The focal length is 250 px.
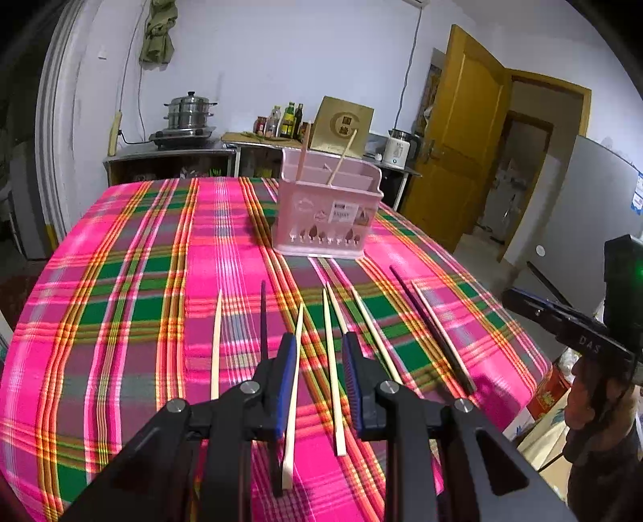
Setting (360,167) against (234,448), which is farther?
(360,167)

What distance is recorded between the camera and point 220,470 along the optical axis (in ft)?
0.137

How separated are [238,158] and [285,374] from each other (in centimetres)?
125.6

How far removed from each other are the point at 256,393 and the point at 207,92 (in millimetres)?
1733

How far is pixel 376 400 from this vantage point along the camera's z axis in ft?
0.239

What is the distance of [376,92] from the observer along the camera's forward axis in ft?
4.533

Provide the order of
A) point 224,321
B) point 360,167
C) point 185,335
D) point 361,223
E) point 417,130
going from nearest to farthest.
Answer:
point 185,335 < point 224,321 < point 361,223 < point 360,167 < point 417,130

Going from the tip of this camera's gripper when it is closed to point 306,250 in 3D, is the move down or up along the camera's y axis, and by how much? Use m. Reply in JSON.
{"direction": "up", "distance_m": 0.072}

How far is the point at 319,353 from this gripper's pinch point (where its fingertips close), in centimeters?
10.9

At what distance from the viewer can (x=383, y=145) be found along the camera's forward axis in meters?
1.424

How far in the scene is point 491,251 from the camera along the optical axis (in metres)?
2.820

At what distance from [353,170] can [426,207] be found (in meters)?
1.494

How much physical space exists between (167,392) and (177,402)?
0.134 meters

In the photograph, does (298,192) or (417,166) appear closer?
(298,192)

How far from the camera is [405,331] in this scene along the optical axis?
0.279 metres

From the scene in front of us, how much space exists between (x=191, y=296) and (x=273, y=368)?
20.4 centimetres

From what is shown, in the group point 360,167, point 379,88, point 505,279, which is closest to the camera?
point 360,167

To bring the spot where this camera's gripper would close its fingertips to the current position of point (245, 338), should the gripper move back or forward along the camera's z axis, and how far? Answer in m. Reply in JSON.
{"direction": "forward", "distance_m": 0.096}

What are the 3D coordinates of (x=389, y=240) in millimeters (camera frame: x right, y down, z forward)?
(140, -70, 471)

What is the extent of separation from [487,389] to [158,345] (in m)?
0.359

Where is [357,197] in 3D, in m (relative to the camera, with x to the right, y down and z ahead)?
(0.055, -0.108, 0.326)

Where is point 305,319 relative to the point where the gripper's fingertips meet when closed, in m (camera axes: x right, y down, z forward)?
(-0.013, 0.012, 0.134)

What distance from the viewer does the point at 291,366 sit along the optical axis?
0.097 metres

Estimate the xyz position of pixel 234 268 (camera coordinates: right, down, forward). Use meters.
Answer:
(-0.108, -0.010, 0.307)

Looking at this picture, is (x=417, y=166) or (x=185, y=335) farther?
(x=417, y=166)

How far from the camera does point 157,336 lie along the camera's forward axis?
19.8 cm

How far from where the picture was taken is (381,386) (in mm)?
76
